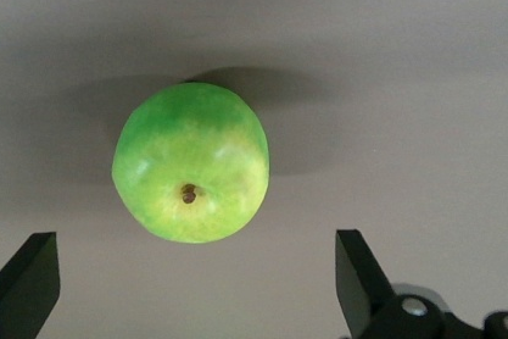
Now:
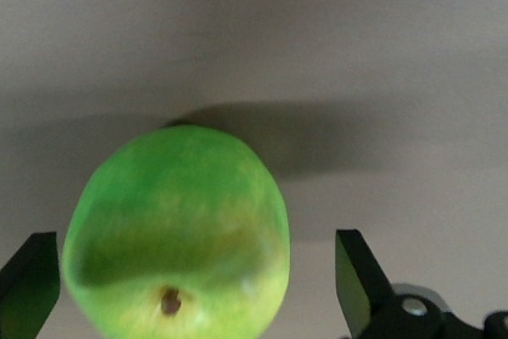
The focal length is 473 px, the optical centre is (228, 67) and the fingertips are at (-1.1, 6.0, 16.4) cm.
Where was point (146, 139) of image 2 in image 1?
[170, 89]
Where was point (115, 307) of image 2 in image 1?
[151, 196]
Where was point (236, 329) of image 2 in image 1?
[233, 213]
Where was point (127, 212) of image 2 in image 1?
[162, 132]
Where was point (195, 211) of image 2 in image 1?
[208, 131]
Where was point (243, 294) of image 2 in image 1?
[237, 188]
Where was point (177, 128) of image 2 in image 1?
[191, 83]
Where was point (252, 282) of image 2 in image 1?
[244, 180]
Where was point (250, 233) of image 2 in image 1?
[243, 148]
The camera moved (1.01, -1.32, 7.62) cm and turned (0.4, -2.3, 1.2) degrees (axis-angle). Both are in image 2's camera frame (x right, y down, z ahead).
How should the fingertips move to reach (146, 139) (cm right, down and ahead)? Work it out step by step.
Match in image 1: (170, 89)
Lens distortion: small
Without the rotation = (170, 89) rotated by (-0.4, 2.3, -1.2) degrees = (190, 93)
Parallax in y = 93 - 139 = -46 px
Pixels from centre = 93 - 67 = 26 px
Depth = (focal length * move down - pixels from centre * move ahead) / parallax = (473 * (-1.32) - 26 * 7.62) / (-46) = (-624.36 - 198.12) / (-46) = -822.48 / (-46) = 17.9 cm
Right of the camera = (x - centre x) * depth / focal length = (146 - 228) * 17.9 / 473 = -3.1 cm
Down from the camera = (y - centre y) * depth / focal length = (139 - 67) * 17.9 / 473 = 2.7 cm
From the fingertips = (right, down, depth) - fingertips = (-3.1, 2.7, 17.9) - (-1.1, 6.0, 16.4) = (-2.0, -3.3, 1.5) cm
Between the fingers? no
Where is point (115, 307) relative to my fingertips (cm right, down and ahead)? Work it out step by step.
Match in image 1: (151, 196)
Lens distortion: small
Without the rotation = (151, 196) rotated by (-0.4, 2.3, -1.2) degrees = (173, 200)
Parallax in y = 200 - 307 = -107 px
Pixels from centre = 200 - 67 = 133 px
Depth = (focal length * move down - pixels from centre * move ahead) / parallax = (473 * (-1.32) - 133 * 7.62) / (-107) = (-624.36 - 1013.46) / (-107) = -1637.82 / (-107) = 15.3 cm
Right of the camera = (x - centre x) * depth / focal length = (115 - 228) * 15.3 / 473 = -3.7 cm
Down from the camera = (y - centre y) * depth / focal length = (307 - 67) * 15.3 / 473 = 7.8 cm
From the fingertips = (right, down, depth) - fingertips = (-3.7, 7.8, 15.3) - (-1.1, 6.0, 16.4) = (-2.6, 1.8, -1.1) cm
Between the fingers? maybe
